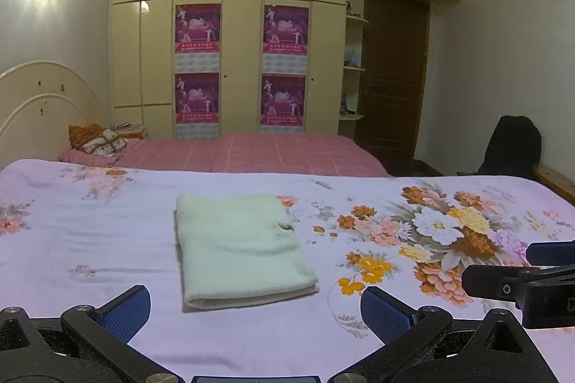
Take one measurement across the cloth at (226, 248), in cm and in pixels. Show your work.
Physical span ≈ 16.9 cm
Opposite edges: (182, 253), (298, 242)
Span in the image = √((298 − 182)² + (253 − 242)²) = 117 px
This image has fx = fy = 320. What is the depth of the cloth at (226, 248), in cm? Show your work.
Depth = focal length × physical span ÷ span in the image = 320 × 16.9 ÷ 117 = 46.2 cm
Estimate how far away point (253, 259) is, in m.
0.441
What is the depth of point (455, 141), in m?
2.856
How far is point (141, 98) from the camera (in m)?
2.600
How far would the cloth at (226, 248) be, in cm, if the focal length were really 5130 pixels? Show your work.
Depth = focal length × physical span ÷ span in the image = 5130 × 16.9 ÷ 117 = 741.0 cm
